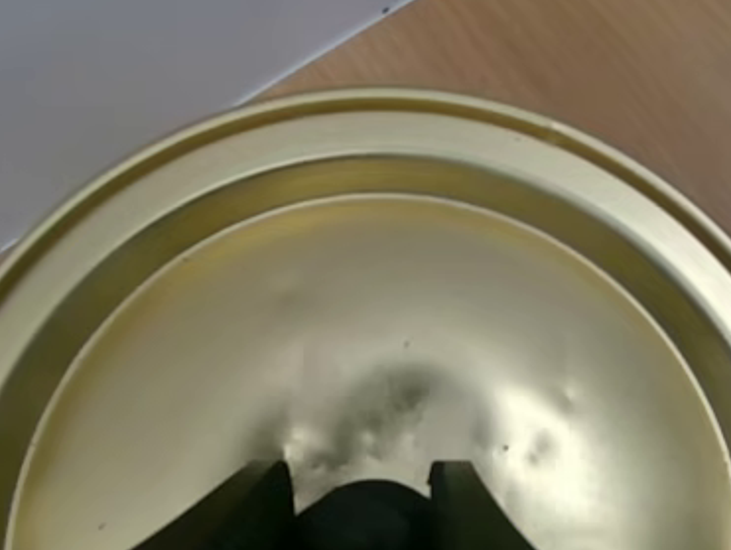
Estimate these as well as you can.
(1) Please give distance of the point at (722, 357) from the lid at (393, 324).
A: 6 centimetres B: 17 centimetres C: 10 centimetres
Solution: A
(2) The lid at (393, 324) or the point at (540, 64): which one is nearer the camera?
A: the lid at (393, 324) B: the point at (540, 64)
Solution: A
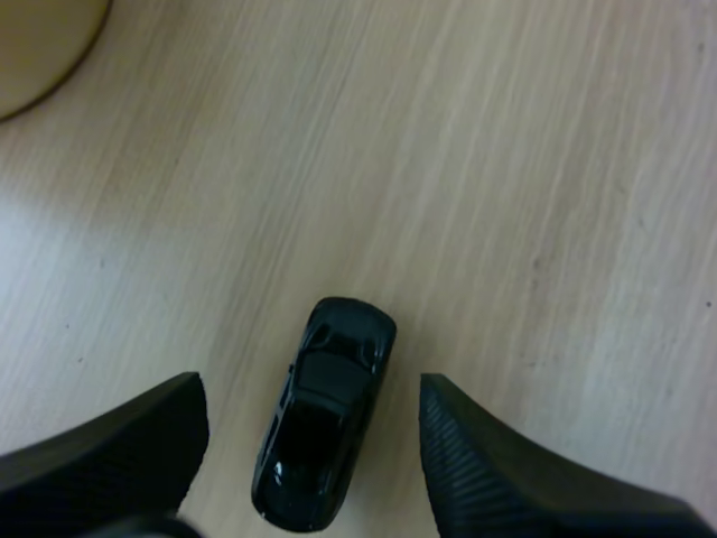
(3) Please give distance of the car at (325, 432) from the point at (198, 488).
A: 6 centimetres B: 4 centimetres C: 9 centimetres
Solution: A
(4) The point at (436, 112) or the car at (325, 432): which one is nearer the camera?
A: the car at (325, 432) B: the point at (436, 112)
Solution: A
